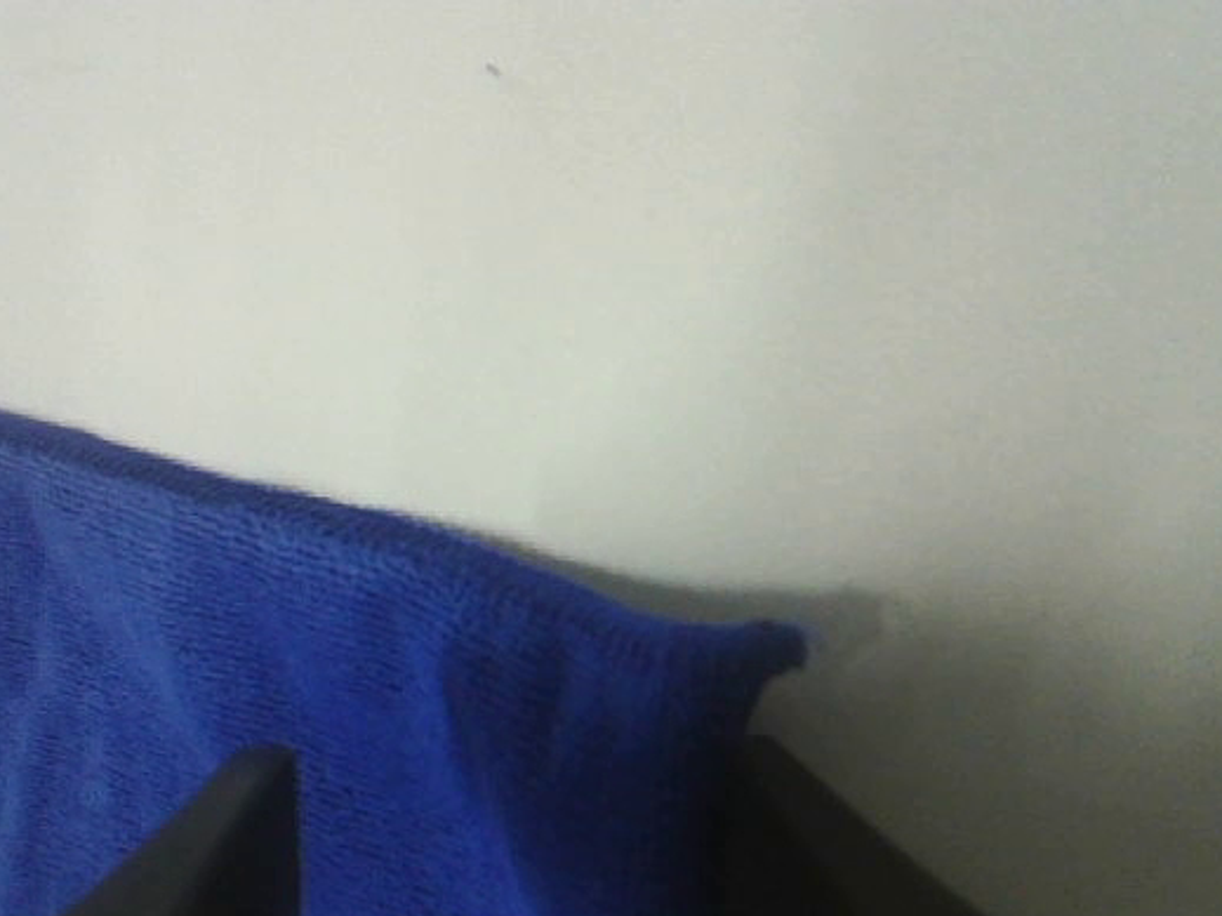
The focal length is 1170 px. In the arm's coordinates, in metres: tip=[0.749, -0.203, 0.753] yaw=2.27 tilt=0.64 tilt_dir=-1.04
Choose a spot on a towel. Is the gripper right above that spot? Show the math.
Towel: pixel (20, 625)
Going straight down, the gripper lands at: (539, 803)
Gap right in the image ≈ -0.113 m
Gap up in the image ≈ -0.009 m (measured in the arm's xy plane; from this camera angle, the point appears above the landing spot)
Image right, in the arm's axes = (cos(yaw), sin(yaw)) = (cos(2.27), sin(2.27)) = (-0.644, 0.765)
Image up, in the arm's axes = (-sin(yaw), cos(yaw)) = (-0.765, -0.644)
Move = gap right × image right + gap up × image up = -0.113 × (-0.644, 0.765) + (-0.009) × (-0.765, -0.644) = (0.080, -0.081) m
New position = tip + move = (0.749, -0.203) + (0.080, -0.081) = (0.829, -0.284) m
Length of the move = √(0.080² + (-0.081)²) = 0.114 m
Lined up (within 0.02 m)? 0.114 ≥ 0.02, so no
